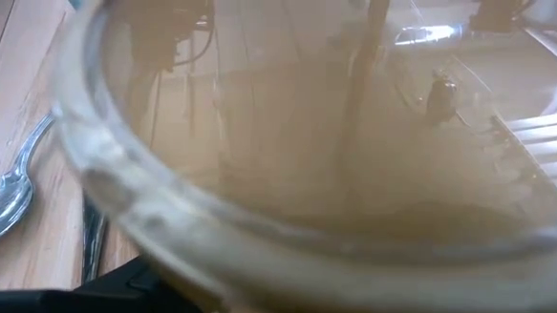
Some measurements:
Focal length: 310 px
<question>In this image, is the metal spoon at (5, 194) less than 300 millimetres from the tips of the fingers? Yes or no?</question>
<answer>yes</answer>
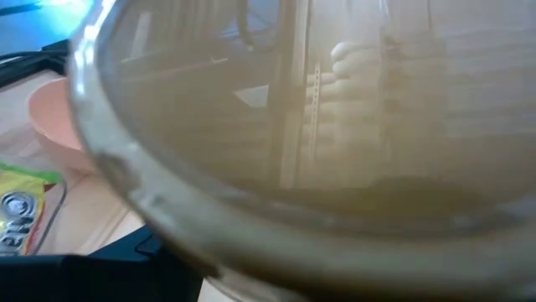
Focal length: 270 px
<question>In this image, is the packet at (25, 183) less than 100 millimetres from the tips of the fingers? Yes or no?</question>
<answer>no</answer>
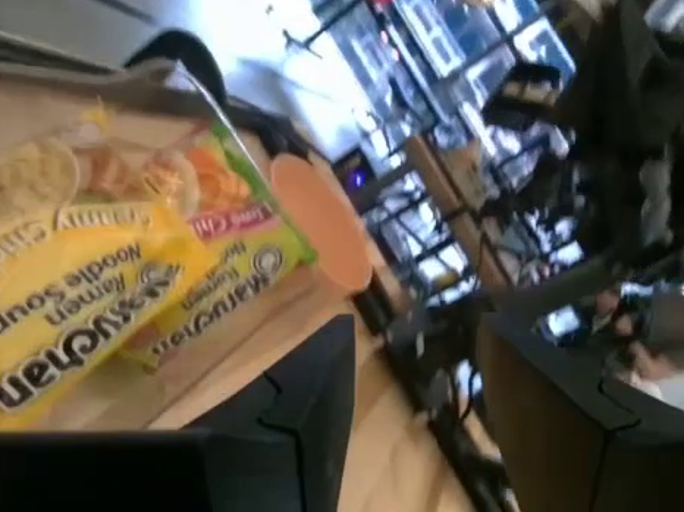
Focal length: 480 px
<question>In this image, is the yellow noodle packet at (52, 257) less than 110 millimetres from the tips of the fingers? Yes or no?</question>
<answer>no</answer>
